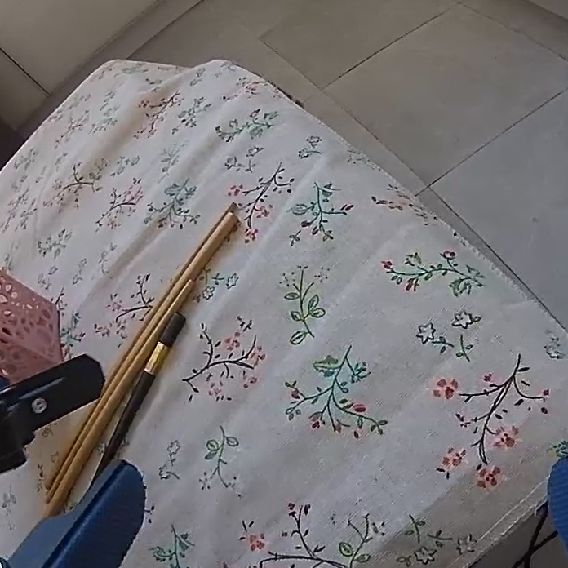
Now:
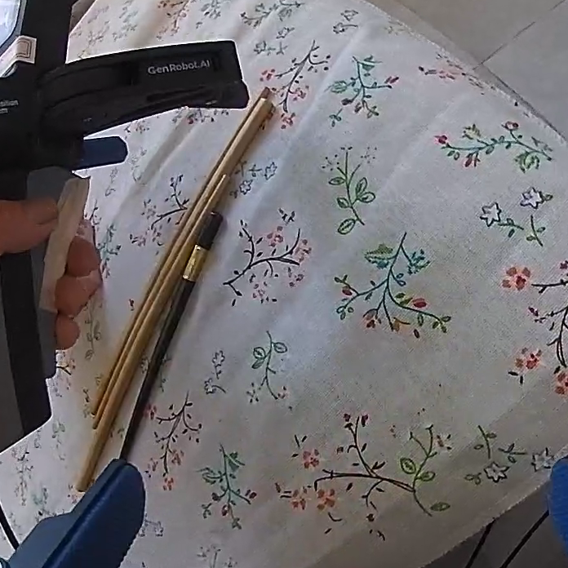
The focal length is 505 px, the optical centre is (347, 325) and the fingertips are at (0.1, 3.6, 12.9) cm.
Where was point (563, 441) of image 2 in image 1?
[486, 527]
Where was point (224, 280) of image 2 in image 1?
[183, 377]
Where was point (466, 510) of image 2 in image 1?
out of view
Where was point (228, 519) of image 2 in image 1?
out of view
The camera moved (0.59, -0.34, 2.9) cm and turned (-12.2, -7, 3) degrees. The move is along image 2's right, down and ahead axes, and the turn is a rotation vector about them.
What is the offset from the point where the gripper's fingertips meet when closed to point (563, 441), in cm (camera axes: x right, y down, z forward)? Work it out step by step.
Match in image 1: (486, 527)
Lens distortion: too large to triangulate
Depth ≈ 17.5 cm
Right of the camera ≈ 8.2 cm
Down from the camera ≈ 4.4 cm
Offset = (right, down, depth) − fingertips = (8.2, 4.4, 17.5) − (0.1, 3.6, 12.9) = (8.1, 0.8, 4.6) cm
Is that point where the fingertips would close? no
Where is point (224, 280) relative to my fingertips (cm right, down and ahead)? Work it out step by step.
Match in image 1: (183, 377)
Lens distortion: too large to triangulate
Depth ≈ 27.1 cm
Right of the camera ≈ -6.8 cm
Down from the camera ≈ -2.5 cm
Offset = (right, down, depth) − fingertips = (-6.8, -2.5, 27.1) − (0.1, 3.6, 12.9) = (-6.9, -6.1, 14.2) cm
Is that point where the fingertips would close? no
